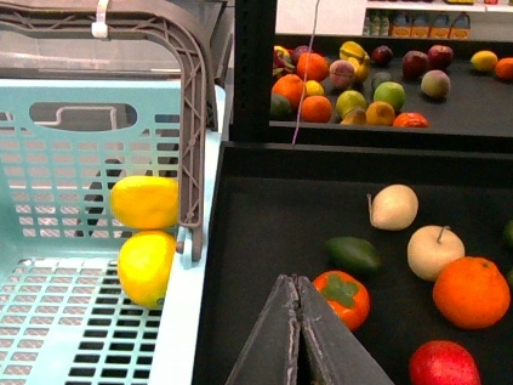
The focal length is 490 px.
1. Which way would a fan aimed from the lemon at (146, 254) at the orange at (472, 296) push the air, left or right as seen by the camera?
right
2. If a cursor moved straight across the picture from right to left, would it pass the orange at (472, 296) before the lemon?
yes
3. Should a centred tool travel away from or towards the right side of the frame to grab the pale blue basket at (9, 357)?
away from
